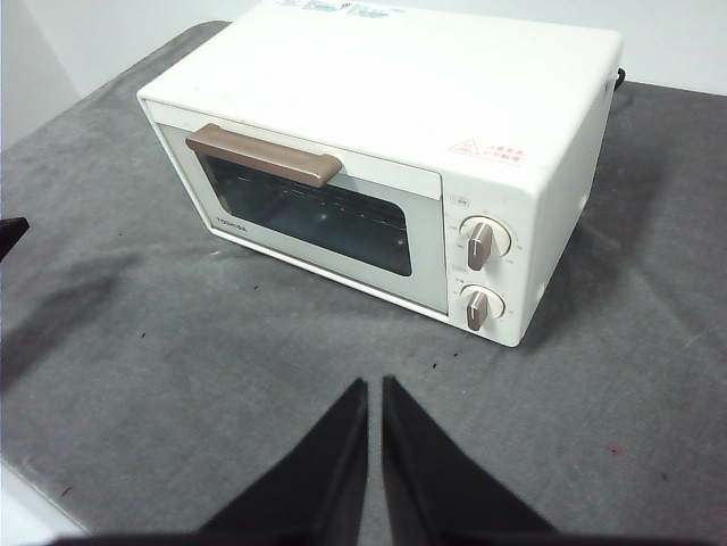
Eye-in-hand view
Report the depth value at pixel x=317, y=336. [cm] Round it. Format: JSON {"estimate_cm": 51}
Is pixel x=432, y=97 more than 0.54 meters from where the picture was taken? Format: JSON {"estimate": false}
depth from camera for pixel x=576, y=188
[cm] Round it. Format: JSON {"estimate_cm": 43}
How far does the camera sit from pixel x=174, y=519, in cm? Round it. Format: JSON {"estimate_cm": 41}
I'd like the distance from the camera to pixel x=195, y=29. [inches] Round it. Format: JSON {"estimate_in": 40}
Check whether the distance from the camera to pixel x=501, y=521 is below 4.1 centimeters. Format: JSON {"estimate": false}
